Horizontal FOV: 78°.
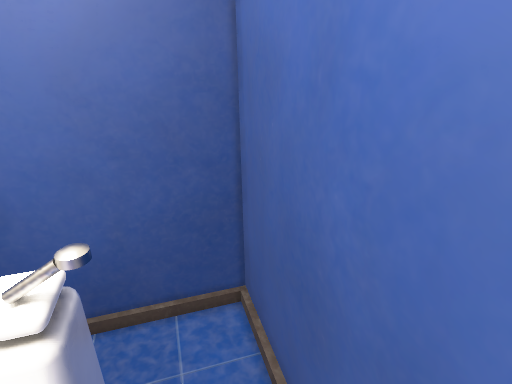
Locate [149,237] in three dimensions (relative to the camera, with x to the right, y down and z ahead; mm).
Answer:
(-413, 176, 1233)

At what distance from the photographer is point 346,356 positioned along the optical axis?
0.604 meters

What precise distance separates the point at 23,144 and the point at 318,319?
101.1cm

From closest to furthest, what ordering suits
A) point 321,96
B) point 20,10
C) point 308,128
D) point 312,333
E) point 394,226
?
point 394,226
point 321,96
point 308,128
point 312,333
point 20,10

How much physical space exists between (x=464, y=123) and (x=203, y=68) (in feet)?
3.010

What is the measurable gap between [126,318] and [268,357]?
0.609 metres

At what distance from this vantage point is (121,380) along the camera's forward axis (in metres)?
1.095

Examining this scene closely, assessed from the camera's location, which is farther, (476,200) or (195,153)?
(195,153)

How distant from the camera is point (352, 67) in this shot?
471 millimetres

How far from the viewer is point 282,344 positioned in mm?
1004

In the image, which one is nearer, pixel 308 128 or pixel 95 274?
pixel 308 128

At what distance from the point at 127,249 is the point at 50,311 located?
2.677 feet

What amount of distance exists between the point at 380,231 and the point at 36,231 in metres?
1.143

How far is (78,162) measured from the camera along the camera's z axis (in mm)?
1061

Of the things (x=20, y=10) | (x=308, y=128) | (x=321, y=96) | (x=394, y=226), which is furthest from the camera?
(x=20, y=10)

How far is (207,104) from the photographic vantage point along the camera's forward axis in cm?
111.5

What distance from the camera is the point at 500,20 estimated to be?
26.6 centimetres

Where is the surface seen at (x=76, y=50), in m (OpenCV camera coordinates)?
(-0.535, -0.422, 0.947)

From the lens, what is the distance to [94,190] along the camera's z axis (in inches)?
43.64

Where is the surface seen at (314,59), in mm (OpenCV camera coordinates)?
(106, -241, 577)

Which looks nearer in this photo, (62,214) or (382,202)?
(382,202)

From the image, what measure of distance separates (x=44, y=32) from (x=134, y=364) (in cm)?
112.1

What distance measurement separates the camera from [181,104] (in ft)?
3.574
